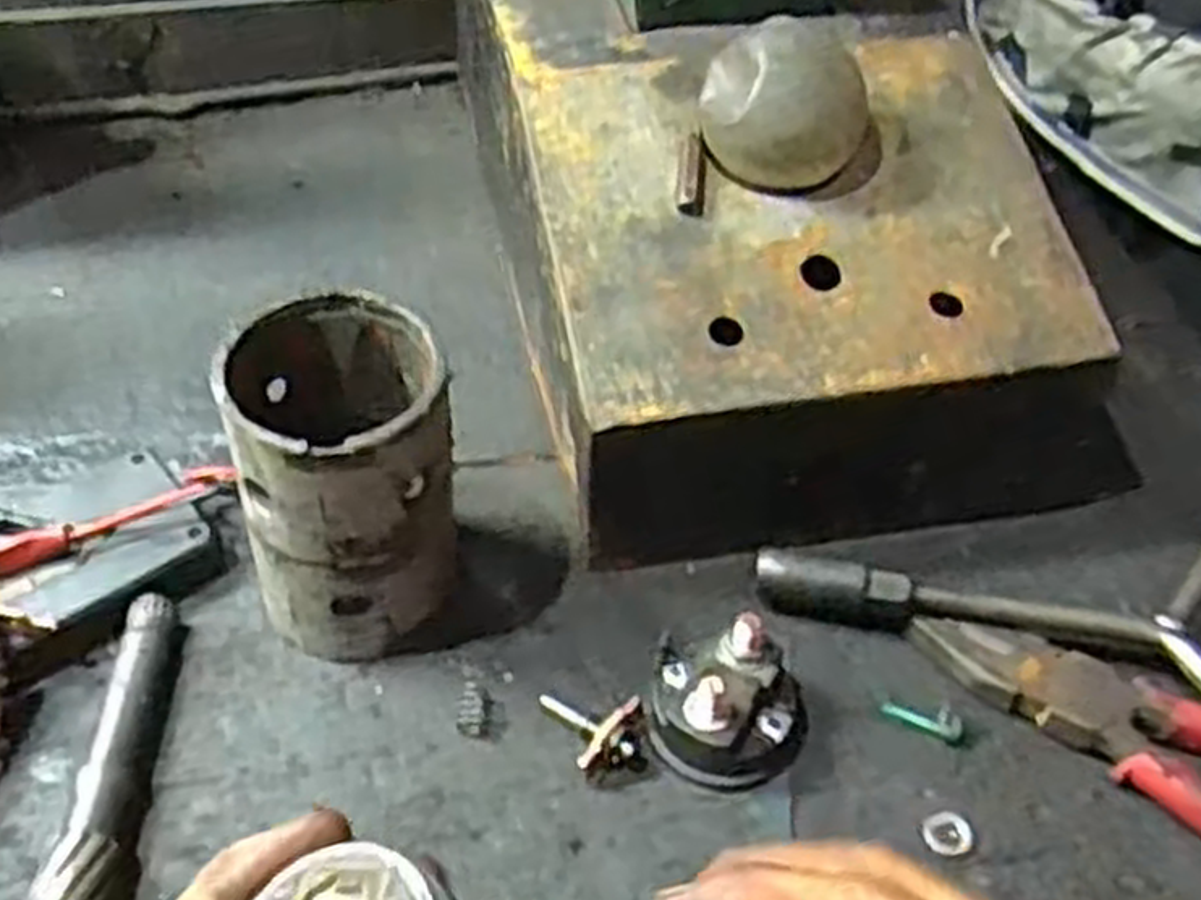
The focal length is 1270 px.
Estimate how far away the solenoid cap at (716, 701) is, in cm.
39.0
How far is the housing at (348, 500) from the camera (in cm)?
40.9
